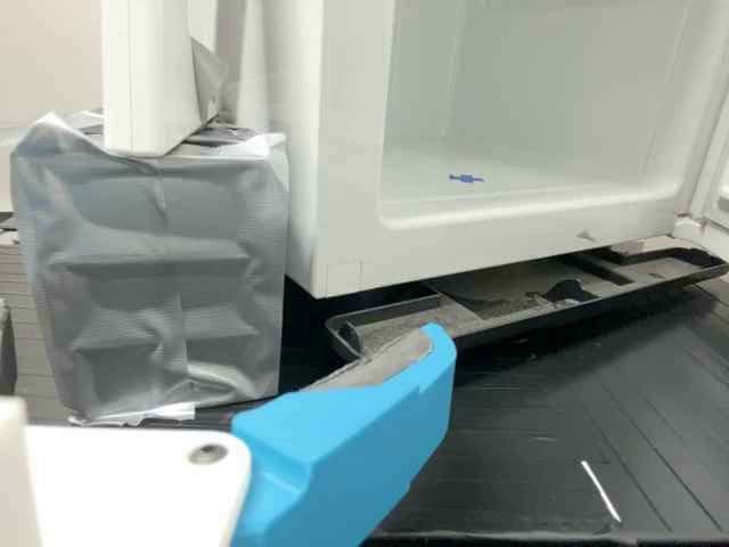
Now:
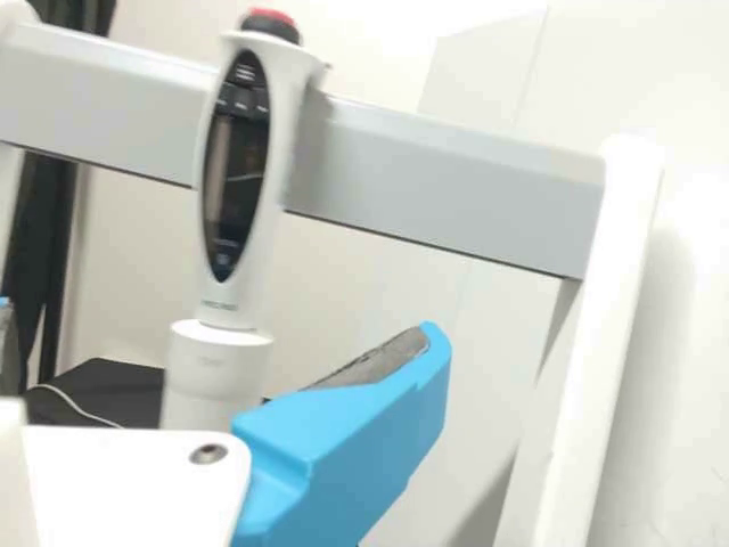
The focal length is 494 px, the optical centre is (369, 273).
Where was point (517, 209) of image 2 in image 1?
out of view
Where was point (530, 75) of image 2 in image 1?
out of view
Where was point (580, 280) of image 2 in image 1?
out of view
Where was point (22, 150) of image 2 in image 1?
out of view
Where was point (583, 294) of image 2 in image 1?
out of view
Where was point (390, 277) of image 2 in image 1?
out of view
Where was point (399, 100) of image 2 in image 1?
out of view
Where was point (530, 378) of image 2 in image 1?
out of view
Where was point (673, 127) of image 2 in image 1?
out of view
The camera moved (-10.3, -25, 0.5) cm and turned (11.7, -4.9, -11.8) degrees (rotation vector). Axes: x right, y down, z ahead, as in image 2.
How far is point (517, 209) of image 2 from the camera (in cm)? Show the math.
Same point in image 1: out of view, so can't triangulate
Depth ≈ 19.9 cm
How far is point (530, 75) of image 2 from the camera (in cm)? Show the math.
Same point in image 1: out of view, so can't triangulate
Depth ≈ 32.4 cm
